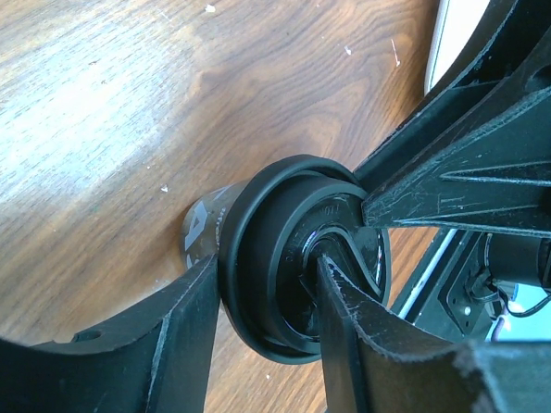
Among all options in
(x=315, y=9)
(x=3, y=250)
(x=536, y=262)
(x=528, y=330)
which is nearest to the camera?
(x=3, y=250)

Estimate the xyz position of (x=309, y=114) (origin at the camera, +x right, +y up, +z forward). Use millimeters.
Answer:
(26, 70, 272)

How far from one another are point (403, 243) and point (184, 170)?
0.730ft

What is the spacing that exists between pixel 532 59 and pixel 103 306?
224 millimetres

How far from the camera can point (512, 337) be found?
455 millimetres

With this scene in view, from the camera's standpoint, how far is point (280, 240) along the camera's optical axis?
129mm

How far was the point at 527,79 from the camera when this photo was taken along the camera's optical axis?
0.375 feet

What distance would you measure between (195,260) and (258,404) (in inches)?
5.15

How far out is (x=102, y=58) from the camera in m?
0.194

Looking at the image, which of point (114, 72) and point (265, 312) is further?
point (114, 72)

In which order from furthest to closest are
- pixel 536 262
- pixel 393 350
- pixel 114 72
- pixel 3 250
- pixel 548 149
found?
pixel 536 262 → pixel 114 72 → pixel 3 250 → pixel 548 149 → pixel 393 350

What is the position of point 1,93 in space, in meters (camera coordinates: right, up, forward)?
(-0.129, 0.053, 0.172)

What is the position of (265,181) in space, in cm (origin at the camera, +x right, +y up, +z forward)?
(-0.4, 0.9, 13.9)

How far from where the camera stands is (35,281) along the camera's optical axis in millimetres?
183

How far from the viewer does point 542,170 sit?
0.130 meters

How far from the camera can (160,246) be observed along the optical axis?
21.6 centimetres

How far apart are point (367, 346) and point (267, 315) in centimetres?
6.9

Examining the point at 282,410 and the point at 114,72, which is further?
the point at 282,410

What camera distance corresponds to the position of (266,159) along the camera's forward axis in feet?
0.830

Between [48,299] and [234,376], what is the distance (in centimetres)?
12.7

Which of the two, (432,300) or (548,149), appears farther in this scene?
(432,300)

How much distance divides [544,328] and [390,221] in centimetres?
52.8

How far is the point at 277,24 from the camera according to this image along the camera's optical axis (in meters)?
0.253
